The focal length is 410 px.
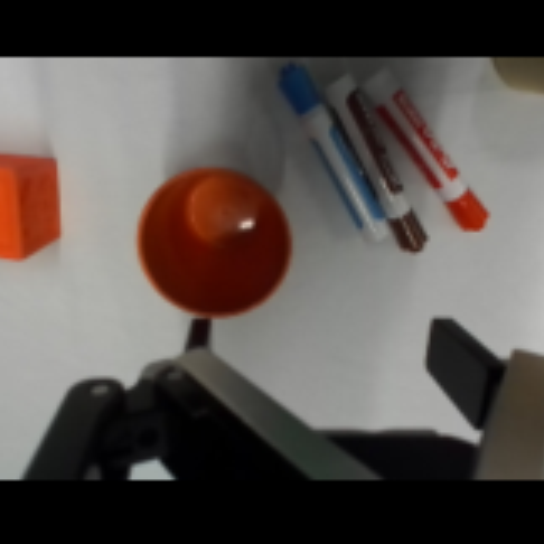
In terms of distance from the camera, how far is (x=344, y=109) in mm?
247

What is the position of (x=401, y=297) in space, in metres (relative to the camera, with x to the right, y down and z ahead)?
(0.095, 0.019, 0.309)

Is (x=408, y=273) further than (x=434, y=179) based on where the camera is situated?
Yes

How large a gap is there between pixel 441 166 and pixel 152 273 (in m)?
0.19

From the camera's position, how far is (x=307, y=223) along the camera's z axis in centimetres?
28.7

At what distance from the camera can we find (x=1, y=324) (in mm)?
302

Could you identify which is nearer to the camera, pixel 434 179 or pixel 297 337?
pixel 434 179

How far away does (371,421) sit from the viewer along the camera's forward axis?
346mm

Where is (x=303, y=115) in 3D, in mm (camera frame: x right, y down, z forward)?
(19, -95, 250)

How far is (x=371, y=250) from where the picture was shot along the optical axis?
295 mm

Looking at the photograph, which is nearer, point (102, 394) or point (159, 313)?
point (102, 394)

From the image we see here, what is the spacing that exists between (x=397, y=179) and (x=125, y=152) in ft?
0.58

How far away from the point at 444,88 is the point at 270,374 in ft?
0.77

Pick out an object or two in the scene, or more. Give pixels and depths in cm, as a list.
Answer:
- orange cup (213,240): 28.5 cm

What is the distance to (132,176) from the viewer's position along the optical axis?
0.885 ft

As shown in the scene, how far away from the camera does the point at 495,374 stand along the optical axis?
0.12 m

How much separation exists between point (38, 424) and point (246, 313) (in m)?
0.21

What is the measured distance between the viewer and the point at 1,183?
0.718 ft
